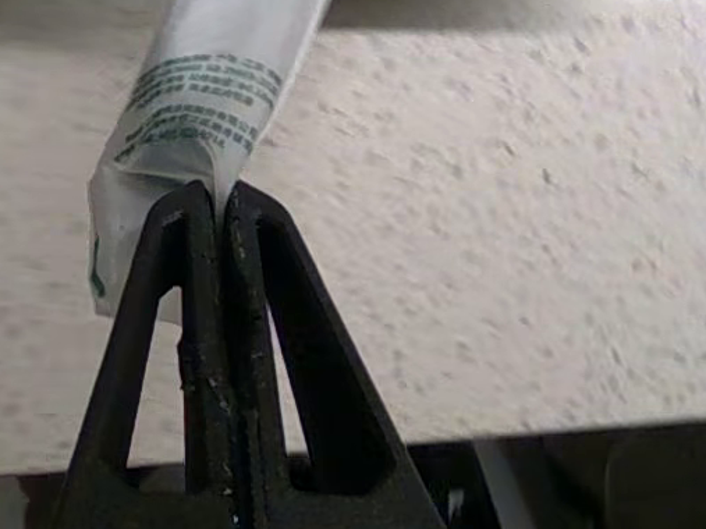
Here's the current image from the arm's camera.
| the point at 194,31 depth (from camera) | 13.3 cm |
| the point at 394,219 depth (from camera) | 26.6 cm |
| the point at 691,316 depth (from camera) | 30.5 cm |
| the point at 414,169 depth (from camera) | 26.8 cm |
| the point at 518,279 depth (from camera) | 28.3 cm |
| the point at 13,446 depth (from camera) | 23.1 cm |
